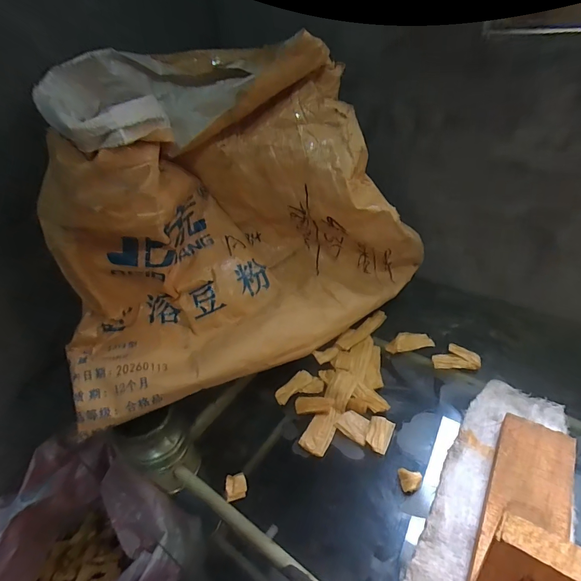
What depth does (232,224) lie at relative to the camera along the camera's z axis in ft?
1.729

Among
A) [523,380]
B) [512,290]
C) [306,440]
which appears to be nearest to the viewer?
[306,440]

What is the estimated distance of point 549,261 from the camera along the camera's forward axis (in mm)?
464

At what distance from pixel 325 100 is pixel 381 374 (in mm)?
337

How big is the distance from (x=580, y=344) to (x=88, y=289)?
59.4cm

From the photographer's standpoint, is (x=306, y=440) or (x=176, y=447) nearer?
(x=306, y=440)

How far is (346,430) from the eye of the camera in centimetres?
39.2

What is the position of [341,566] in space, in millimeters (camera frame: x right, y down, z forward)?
(94, 508, 671)

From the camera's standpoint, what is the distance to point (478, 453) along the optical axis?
1.183 feet

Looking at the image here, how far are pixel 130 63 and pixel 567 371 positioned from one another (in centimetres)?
66.7

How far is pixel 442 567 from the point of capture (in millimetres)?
293

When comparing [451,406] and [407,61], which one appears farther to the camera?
[407,61]

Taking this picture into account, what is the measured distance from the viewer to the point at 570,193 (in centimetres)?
42.5

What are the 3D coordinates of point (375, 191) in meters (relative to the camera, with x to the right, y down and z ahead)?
(0.107, -0.124, 0.455)

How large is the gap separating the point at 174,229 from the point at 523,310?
0.509 m

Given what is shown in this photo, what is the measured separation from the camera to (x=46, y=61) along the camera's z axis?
0.434m

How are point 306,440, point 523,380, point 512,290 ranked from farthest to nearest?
point 512,290
point 523,380
point 306,440

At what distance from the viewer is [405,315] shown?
1.757 feet

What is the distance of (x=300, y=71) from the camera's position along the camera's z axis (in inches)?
16.52

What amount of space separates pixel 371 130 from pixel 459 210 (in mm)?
170

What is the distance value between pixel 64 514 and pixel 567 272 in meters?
0.755

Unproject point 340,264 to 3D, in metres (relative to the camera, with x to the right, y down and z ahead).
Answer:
(0.073, -0.038, 0.535)

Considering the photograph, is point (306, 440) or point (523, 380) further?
point (523, 380)
